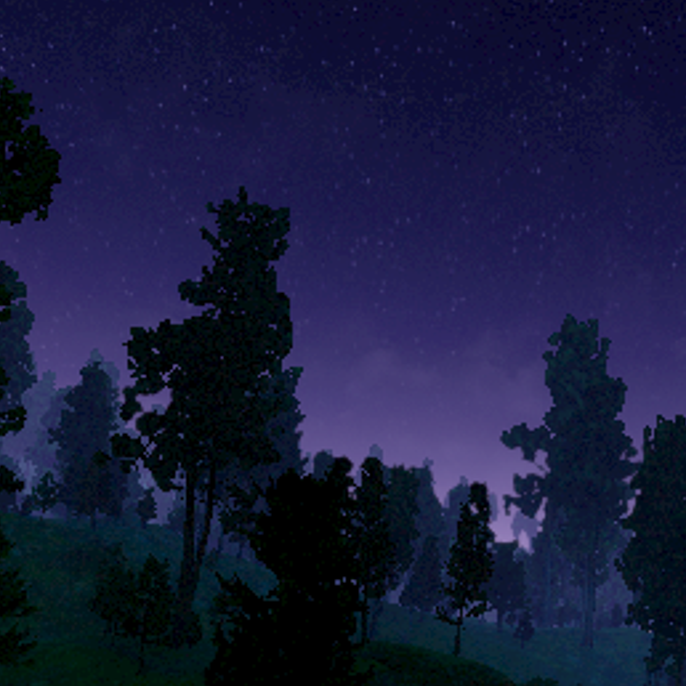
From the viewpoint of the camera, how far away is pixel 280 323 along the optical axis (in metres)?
83.9

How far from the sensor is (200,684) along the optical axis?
62.1 metres

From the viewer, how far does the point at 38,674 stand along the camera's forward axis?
219 feet

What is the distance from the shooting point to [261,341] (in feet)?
265

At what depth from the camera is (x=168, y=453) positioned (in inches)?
3108

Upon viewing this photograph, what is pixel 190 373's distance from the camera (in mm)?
82416

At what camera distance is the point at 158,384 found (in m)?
81.4

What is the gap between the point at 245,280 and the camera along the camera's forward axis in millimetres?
85015
